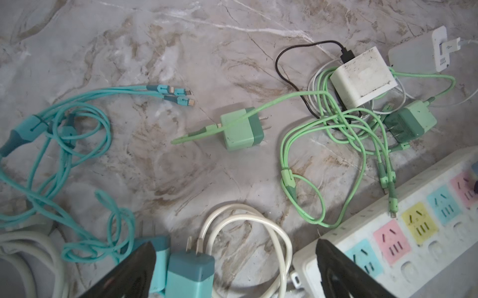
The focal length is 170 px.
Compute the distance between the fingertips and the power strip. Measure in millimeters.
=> 226 mm
